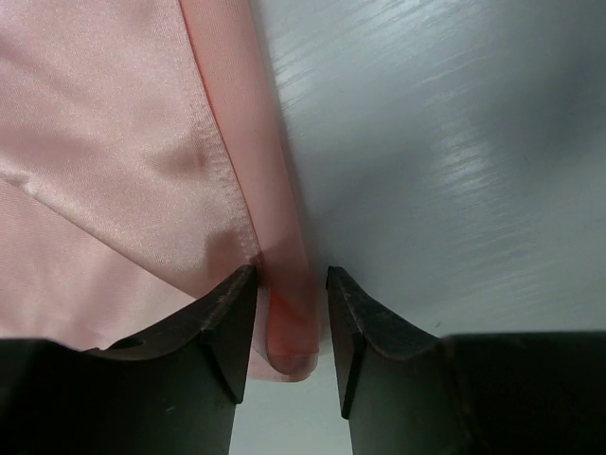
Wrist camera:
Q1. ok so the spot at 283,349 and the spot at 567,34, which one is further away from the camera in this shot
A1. The spot at 283,349

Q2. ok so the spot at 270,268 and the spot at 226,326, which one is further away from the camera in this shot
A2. The spot at 270,268

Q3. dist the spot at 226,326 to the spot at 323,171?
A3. 6.4 cm

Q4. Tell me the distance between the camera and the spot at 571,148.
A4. 12.1 cm

